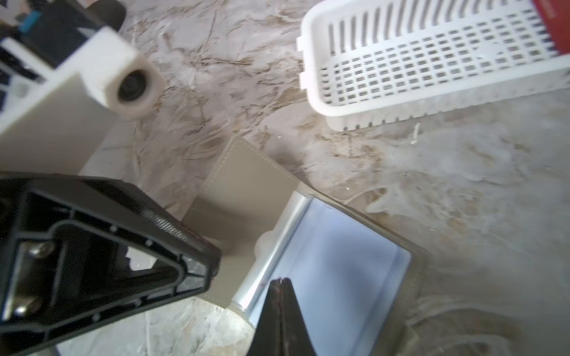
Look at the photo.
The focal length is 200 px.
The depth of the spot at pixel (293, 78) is 20.3 cm.
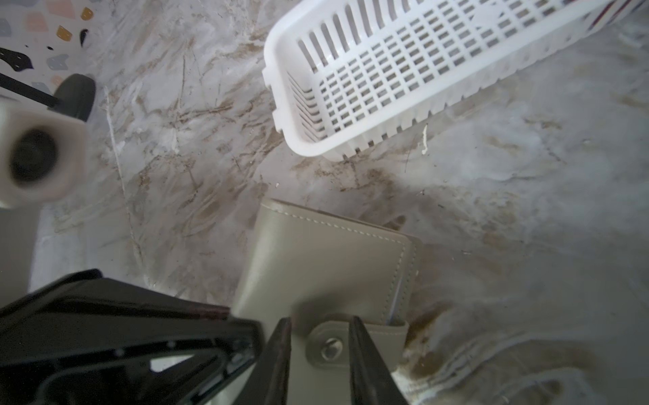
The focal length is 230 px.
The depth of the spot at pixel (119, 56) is 35.2 cm.
